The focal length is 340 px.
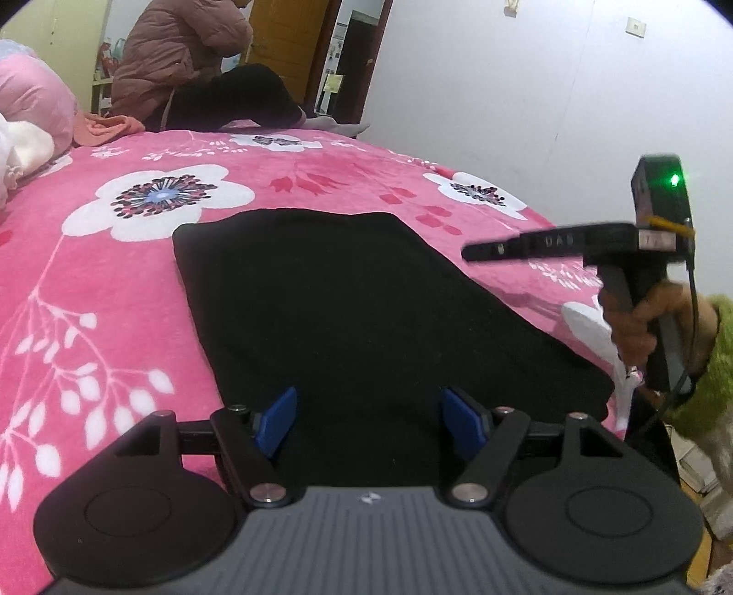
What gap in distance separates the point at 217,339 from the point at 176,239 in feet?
0.38

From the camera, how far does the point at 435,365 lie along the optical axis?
19.5cm

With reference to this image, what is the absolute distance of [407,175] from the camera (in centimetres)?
67.7

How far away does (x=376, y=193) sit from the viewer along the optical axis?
0.52 meters

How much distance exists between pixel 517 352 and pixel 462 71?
1675mm

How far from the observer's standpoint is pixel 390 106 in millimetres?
1696

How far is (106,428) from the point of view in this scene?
0.398 feet

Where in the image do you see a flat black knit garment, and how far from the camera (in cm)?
(348, 311), 21.6 cm

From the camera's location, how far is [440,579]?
0.131ft

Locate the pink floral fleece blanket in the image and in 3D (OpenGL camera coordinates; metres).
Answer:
(114, 320), at (-0.166, -0.003, -0.179)

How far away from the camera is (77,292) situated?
0.621 ft

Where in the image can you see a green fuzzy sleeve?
(715,380)

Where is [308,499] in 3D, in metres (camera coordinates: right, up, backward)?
(-0.012, -0.037, -0.061)

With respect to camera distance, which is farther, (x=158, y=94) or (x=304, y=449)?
(x=158, y=94)

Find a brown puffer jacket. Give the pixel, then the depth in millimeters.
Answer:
(178, 59), 608 millimeters

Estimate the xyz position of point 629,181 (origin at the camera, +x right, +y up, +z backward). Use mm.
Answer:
(1003, 516, -955)

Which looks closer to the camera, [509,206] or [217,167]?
[217,167]

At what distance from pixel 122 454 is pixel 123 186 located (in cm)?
44.7

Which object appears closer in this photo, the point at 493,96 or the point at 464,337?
the point at 464,337

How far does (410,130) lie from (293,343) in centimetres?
180.7

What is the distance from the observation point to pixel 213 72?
2.403 feet
